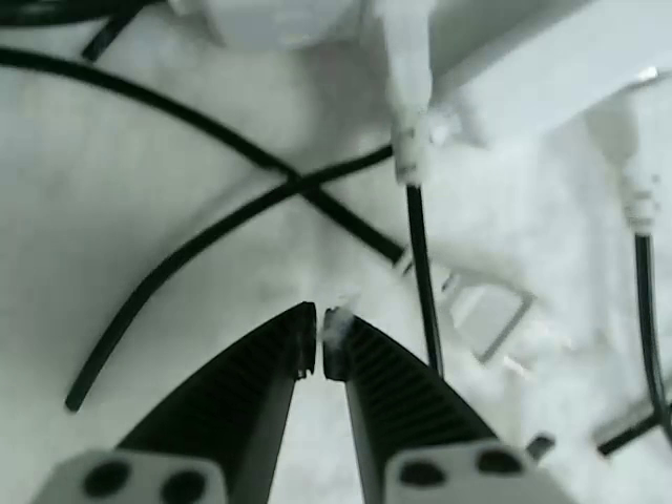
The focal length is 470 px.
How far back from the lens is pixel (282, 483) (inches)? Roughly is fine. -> Around 6 in.
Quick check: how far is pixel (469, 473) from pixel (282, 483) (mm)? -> Just about 100 mm.
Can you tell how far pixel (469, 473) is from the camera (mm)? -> Maybe 73 mm.
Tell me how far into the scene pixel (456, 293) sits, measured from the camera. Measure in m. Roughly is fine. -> Looks like 0.14 m.
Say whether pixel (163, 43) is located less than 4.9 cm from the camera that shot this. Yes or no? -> no
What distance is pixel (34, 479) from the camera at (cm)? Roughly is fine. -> Roughly 15 cm.
